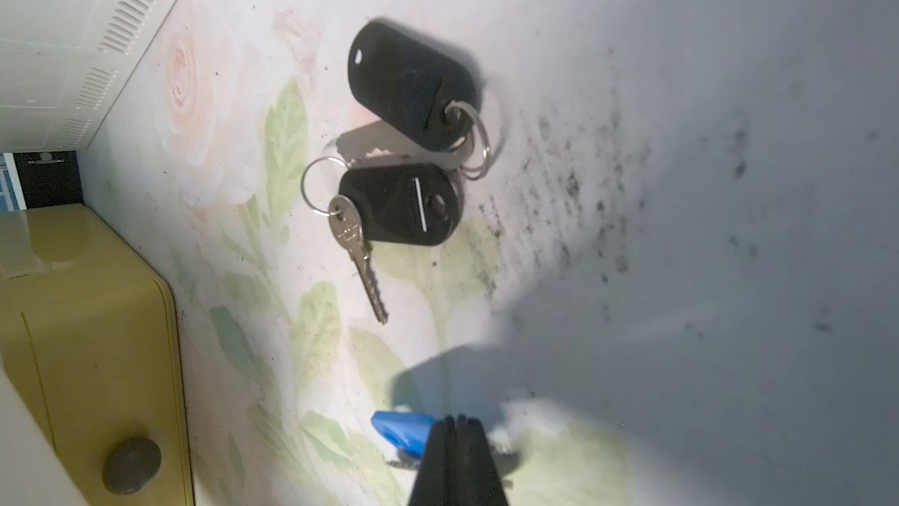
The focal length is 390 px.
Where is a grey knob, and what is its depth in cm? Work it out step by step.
Location: (133, 464)
Opposite edges: (114, 449), (147, 482)
Size in the image = √((147 - 114)² + (482 - 449)²) = 47 px
True size ≈ 2.8 cm
Distance from the camera = focal length × true size / size in the image = 390 × 2.8 / 47 = 23.2 cm
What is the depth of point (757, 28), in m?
0.064
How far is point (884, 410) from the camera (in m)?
0.062
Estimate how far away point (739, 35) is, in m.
0.065
